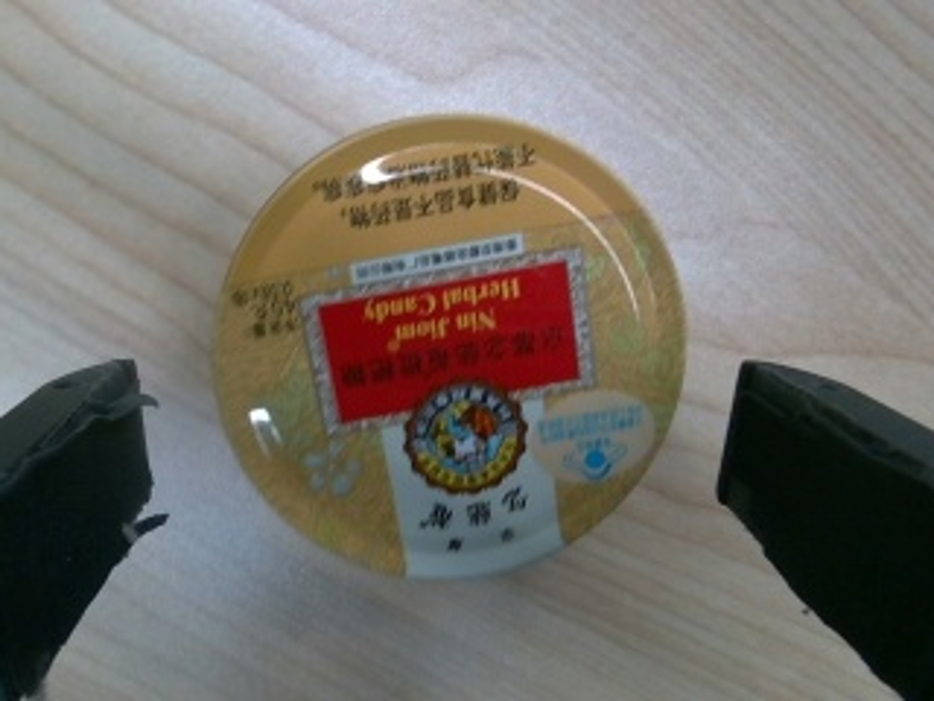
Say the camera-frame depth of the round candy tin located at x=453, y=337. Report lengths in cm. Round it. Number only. 9
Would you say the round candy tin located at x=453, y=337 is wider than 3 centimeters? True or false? True
